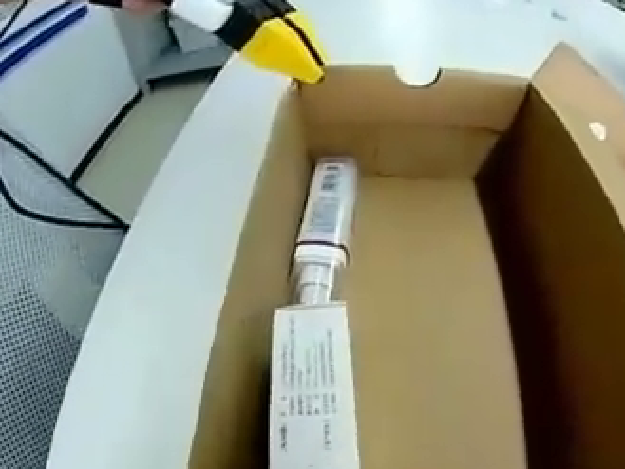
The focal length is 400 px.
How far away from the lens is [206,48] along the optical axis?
2.277 meters

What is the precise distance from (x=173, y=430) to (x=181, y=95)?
2.338 meters

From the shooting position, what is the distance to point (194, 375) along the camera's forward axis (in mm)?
198

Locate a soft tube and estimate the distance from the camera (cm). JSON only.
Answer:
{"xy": [327, 209], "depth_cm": 23.0}

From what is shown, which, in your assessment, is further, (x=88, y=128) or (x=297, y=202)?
(x=88, y=128)

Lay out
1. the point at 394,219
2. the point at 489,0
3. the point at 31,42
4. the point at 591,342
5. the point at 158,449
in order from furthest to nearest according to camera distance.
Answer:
the point at 31,42 → the point at 489,0 → the point at 394,219 → the point at 158,449 → the point at 591,342

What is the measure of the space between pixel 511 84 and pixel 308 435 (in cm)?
23.4

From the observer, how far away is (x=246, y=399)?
5.42 inches

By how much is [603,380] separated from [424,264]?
126 millimetres

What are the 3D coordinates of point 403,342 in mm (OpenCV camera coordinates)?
(48, 55, 198)

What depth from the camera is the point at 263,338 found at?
0.529 ft

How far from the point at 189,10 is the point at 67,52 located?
1922 millimetres

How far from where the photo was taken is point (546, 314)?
18.3cm

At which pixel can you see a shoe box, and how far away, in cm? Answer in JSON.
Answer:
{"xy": [601, 335], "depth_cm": 13.4}

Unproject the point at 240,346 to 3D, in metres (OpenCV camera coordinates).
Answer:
(-0.027, 0.040, 0.140)

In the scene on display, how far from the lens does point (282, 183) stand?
203 millimetres

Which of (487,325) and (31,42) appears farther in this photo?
(31,42)

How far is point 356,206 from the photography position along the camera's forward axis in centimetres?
26.9

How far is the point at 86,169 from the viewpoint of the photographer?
1.784 m
